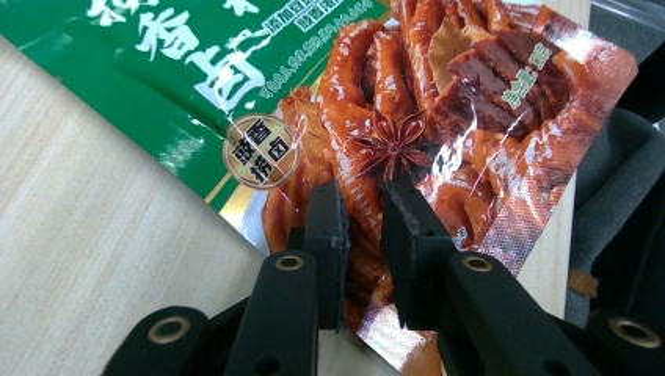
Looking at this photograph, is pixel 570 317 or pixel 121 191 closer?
pixel 121 191

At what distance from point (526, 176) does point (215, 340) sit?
0.117 m

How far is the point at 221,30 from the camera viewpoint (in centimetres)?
12.5

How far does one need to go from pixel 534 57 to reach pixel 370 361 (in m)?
0.135

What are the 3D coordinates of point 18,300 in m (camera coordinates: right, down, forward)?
(-0.096, 0.034, 0.103)

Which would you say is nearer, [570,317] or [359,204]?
[359,204]

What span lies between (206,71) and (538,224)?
13.1 cm

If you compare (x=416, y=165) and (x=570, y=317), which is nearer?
(x=416, y=165)

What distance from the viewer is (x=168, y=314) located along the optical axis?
0.060 m

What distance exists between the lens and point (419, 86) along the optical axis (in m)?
0.127

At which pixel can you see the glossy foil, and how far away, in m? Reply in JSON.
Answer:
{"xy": [408, 118], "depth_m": 0.122}

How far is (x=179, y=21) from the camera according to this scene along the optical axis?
12.5cm

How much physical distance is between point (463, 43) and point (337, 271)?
0.362 ft

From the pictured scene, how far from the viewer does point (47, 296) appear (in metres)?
0.104

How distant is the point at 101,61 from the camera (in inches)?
4.66

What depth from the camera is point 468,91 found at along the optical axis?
0.128 metres

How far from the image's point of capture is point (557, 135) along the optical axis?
0.132m

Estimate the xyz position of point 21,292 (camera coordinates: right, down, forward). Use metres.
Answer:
(-0.095, 0.032, 0.104)
